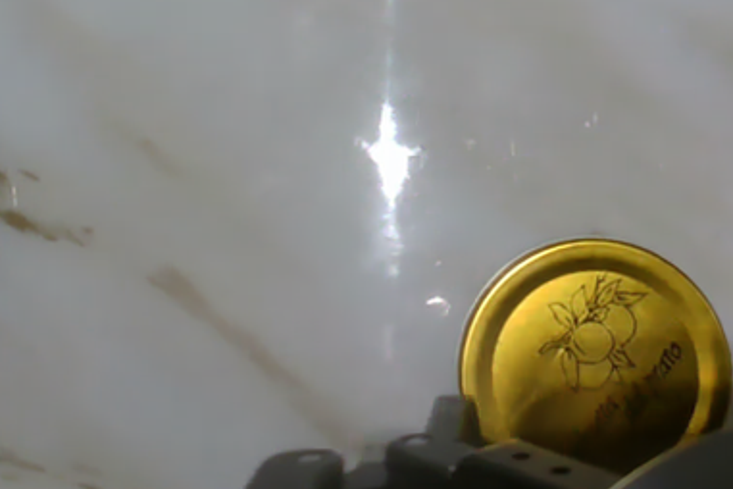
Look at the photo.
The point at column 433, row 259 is 0 millimetres above the tabletop.
